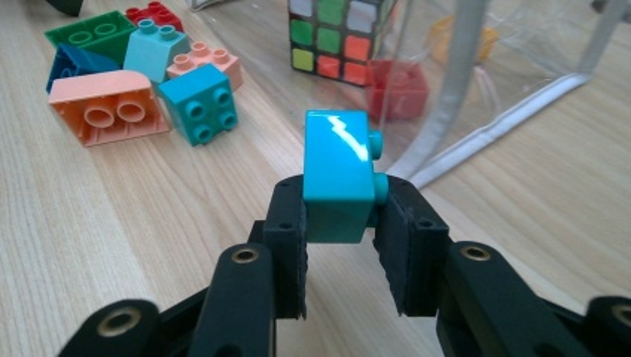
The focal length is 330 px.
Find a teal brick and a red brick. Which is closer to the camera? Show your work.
Teal brick: pixel (337, 174), depth: about 7.8 cm
Red brick: pixel (399, 89), depth: about 18.2 cm
Comparison: 7.8 < 18.2
Closer to the camera: teal brick
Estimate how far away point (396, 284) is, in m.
0.079
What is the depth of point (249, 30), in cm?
25.9
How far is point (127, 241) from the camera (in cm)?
14.7
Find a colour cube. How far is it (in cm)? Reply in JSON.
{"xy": [338, 37], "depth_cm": 19.5}
